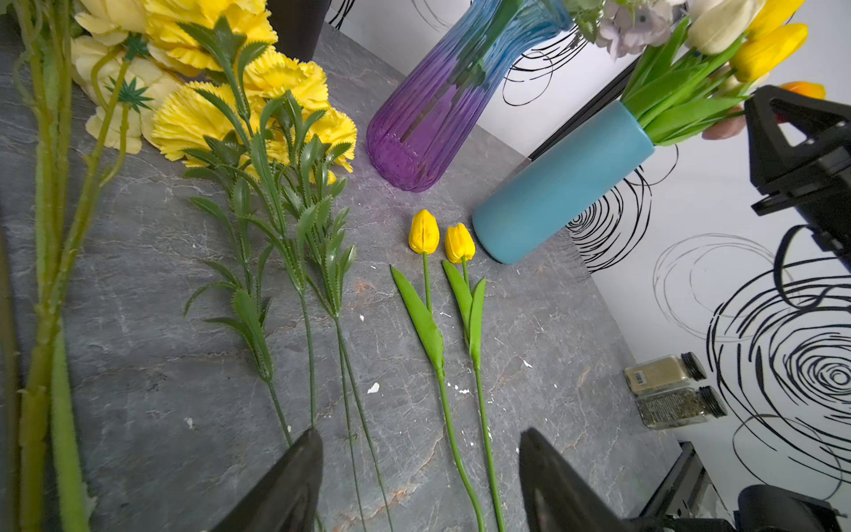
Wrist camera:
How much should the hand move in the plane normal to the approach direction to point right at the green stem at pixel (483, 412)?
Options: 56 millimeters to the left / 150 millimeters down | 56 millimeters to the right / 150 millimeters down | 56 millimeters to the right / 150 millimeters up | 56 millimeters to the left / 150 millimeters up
56 millimeters to the right / 150 millimeters down
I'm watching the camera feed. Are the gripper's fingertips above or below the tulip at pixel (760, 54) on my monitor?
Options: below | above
below
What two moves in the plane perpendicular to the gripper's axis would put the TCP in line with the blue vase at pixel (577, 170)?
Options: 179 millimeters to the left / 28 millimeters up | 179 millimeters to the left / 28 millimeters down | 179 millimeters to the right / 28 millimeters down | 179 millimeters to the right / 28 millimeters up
179 millimeters to the right / 28 millimeters up
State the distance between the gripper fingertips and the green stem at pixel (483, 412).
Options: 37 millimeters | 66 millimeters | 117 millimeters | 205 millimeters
205 millimeters
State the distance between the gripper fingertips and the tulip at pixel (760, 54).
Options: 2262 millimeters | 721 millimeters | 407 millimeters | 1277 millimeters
407 millimeters
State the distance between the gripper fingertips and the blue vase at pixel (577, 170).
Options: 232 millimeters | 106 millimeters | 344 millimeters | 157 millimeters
344 millimeters
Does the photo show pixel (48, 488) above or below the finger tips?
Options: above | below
below
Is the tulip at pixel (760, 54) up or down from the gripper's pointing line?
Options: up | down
up
